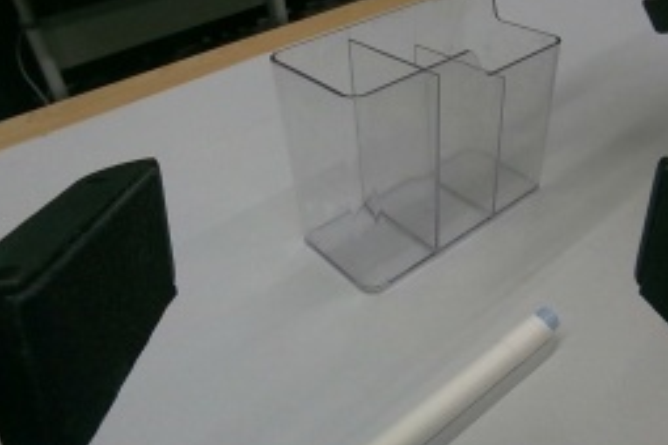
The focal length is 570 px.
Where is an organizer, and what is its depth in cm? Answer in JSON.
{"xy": [415, 92], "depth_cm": 23.0}
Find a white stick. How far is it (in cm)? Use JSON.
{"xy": [504, 362], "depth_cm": 22.4}
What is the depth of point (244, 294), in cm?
28.0
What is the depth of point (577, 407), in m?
0.22
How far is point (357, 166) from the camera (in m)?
0.24
